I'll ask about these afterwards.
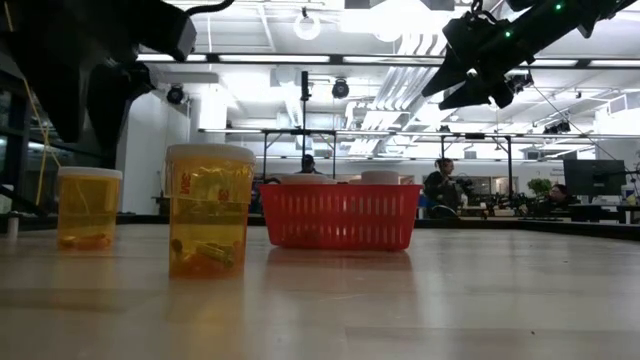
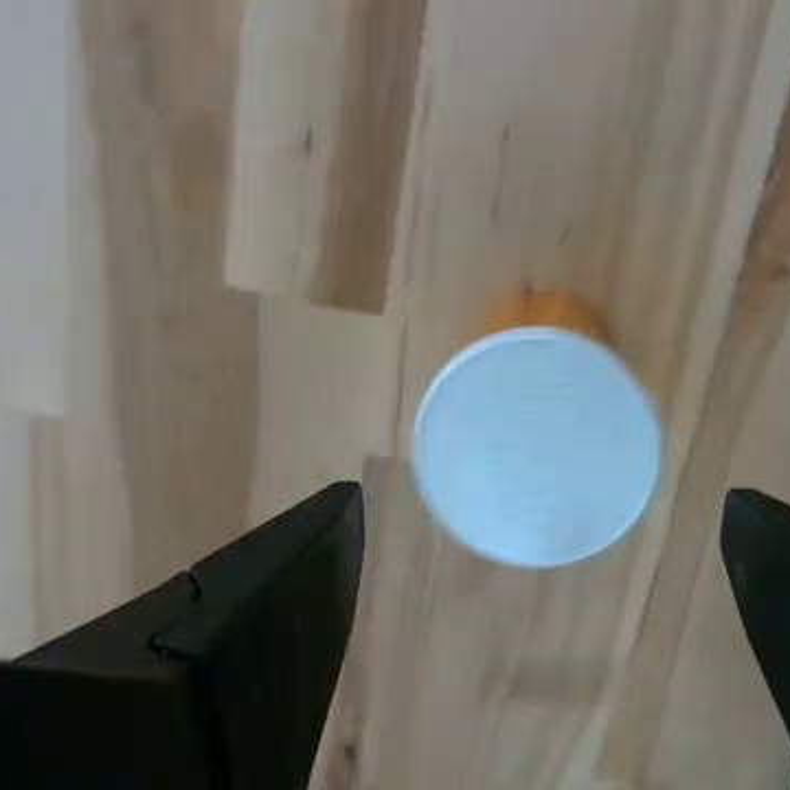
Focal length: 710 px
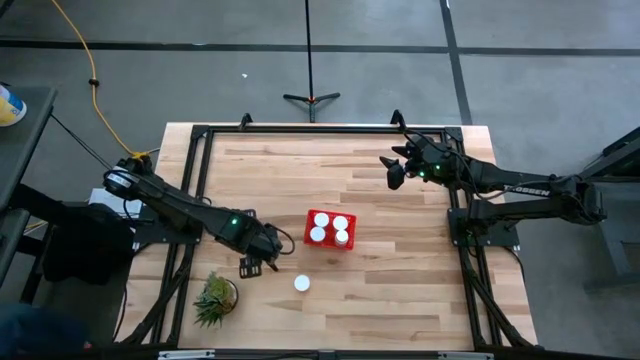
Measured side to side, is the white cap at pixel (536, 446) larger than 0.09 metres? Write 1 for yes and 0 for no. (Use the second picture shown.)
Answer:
0
